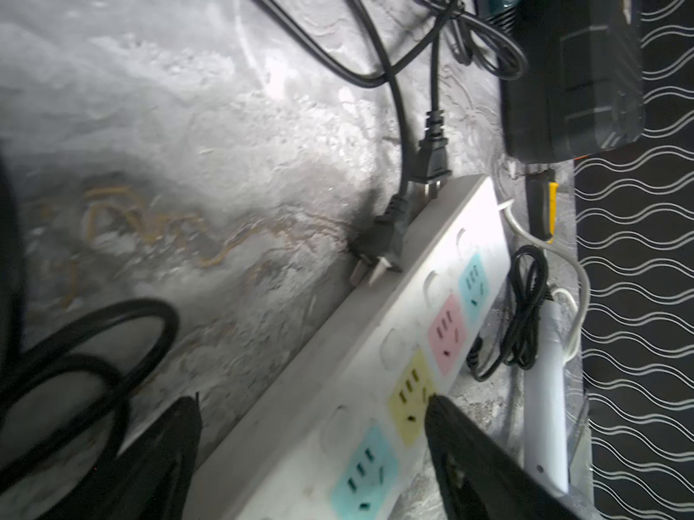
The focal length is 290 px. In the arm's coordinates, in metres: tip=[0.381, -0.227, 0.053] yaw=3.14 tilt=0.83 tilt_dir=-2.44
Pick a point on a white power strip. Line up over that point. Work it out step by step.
White power strip: pixel (319, 460)
Going straight down, the gripper lands at: (255, 377)
Gap right in the image: about 0.009 m
Gap up in the image: about -0.022 m
Image right, in the arm's axes = (cos(yaw), sin(yaw)) = (cos(3.14), sin(3.14)) = (-1.000, 0.002)
Image up, in the arm's axes = (-sin(yaw), cos(yaw)) = (-0.002, -1.000)
Move = gap right * image right + gap up * image up = 0.009 * (-1.000, 0.002) + (-0.022) * (-0.002, -1.000) = (-0.009, 0.022) m
New position = tip + move = (0.381, -0.227) + (-0.009, 0.022) = (0.372, -0.205) m
Length of the move = sqrt((-0.009)^2 + 0.022^2) = 0.024 m
Already lined up (within 0.02 m)? 0.024 >= 0.02, so no
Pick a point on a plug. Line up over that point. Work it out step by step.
Plug: pixel (377, 246)
Going straight down, the gripper lands at: (255, 377)
Gap right in the image: about 0.056 m
Gap up in the image: about 0.052 m
Image right, in the arm's axes = (cos(yaw), sin(yaw)) = (cos(3.14), sin(3.14)) = (-1.000, 0.002)
Image up, in the arm's axes = (-sin(yaw), cos(yaw)) = (-0.002, -1.000)
Move = gap right * image right + gap up * image up = 0.056 * (-1.000, 0.002) + 0.052 * (-0.002, -1.000) = (-0.056, -0.052) m
New position = tip + move = (0.381, -0.227) + (-0.056, -0.052) = (0.325, -0.279) m
Length of the move = sqrt((-0.056)^2 + (-0.052)^2) = 0.076 m
Already lined up (within 0.02 m)? 0.076 >= 0.02, so no
